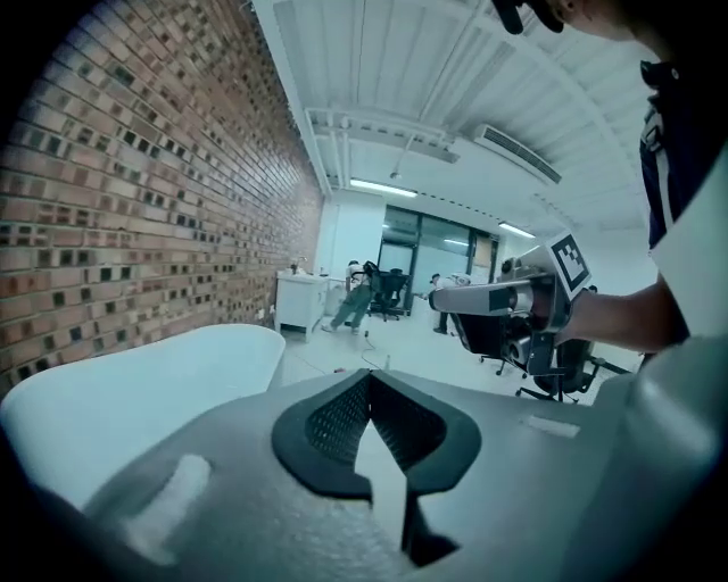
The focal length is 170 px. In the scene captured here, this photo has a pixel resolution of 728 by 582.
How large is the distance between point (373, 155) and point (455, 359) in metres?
3.282

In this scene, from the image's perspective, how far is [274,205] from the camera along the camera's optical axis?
4.822 ft

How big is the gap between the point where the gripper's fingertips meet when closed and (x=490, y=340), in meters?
0.156

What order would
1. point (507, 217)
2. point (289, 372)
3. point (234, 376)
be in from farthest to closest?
point (507, 217)
point (289, 372)
point (234, 376)

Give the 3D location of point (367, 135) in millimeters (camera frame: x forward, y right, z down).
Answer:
(1851, 19, -1976)

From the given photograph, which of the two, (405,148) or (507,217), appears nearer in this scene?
(405,148)

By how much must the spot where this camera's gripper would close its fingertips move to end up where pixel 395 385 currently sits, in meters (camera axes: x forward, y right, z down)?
(-0.024, 0.008, 0.002)

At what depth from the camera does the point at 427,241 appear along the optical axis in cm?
406.3

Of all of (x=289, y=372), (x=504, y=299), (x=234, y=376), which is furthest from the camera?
(x=289, y=372)

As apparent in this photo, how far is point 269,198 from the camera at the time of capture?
1.335 metres

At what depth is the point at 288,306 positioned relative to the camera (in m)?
1.925

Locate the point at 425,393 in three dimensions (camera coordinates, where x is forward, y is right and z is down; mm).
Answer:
(73, 29, 53)

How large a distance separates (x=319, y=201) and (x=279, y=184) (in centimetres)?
172.0

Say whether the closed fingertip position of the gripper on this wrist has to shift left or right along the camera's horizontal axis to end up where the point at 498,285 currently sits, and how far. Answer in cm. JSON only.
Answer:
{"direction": "right", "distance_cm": 11.8}

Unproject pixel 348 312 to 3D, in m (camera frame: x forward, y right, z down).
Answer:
(2.397, -0.252, 0.381)

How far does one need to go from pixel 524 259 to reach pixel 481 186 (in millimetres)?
3503

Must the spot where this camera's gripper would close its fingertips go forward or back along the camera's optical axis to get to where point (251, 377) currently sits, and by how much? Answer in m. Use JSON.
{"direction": "forward", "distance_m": 0.711}

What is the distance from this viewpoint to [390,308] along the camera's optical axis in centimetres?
384.0

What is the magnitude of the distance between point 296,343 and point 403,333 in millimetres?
1763

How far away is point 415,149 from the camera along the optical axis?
1.938 m

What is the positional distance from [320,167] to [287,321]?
229.2 cm

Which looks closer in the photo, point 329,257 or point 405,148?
point 405,148

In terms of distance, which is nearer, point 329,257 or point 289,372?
point 289,372

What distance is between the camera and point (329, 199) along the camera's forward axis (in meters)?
3.475

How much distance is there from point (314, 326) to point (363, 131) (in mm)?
2870

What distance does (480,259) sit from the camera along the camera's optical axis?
4.198m

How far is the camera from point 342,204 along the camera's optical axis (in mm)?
3508
